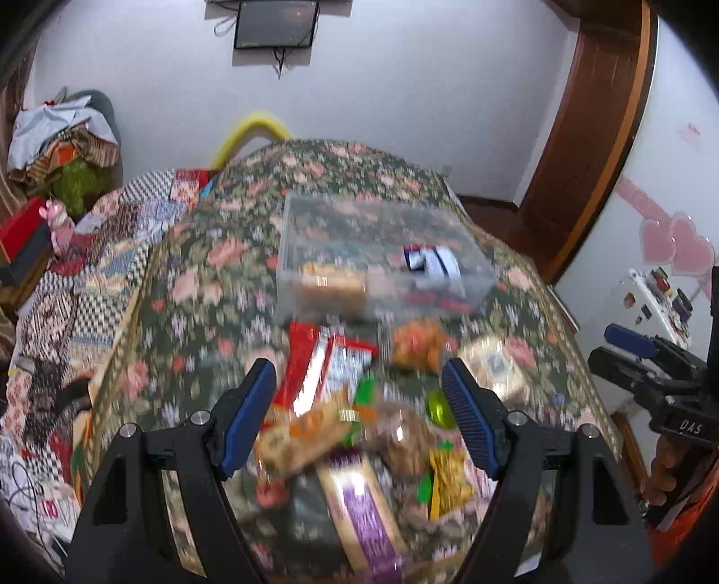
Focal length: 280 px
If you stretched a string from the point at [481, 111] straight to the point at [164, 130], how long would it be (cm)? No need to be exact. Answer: 199 cm
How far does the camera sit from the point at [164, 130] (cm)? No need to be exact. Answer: 105 cm
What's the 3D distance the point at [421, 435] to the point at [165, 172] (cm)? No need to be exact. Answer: 109 cm
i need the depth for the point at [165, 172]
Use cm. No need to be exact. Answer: 75 cm
